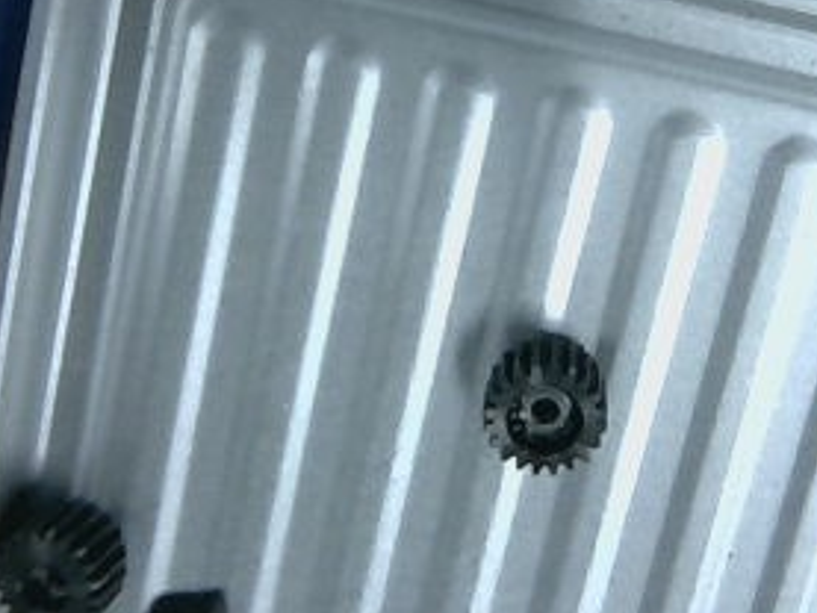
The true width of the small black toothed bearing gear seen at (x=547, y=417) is 2.0 cm.
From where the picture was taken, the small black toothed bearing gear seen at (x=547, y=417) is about 23.6 cm away.
